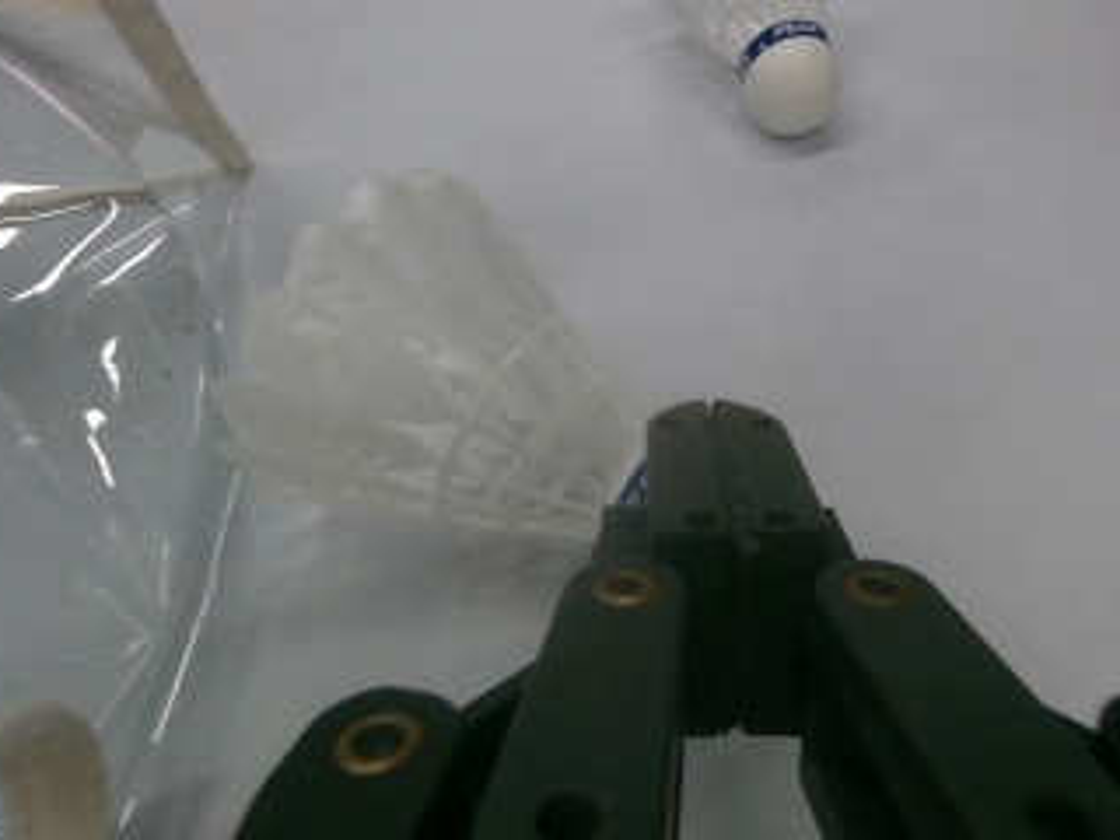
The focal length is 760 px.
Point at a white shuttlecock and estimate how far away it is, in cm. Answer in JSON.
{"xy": [425, 400], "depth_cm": 9.6}
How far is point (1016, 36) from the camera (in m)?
0.239
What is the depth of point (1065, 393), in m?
0.151
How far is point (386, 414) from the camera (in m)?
0.094
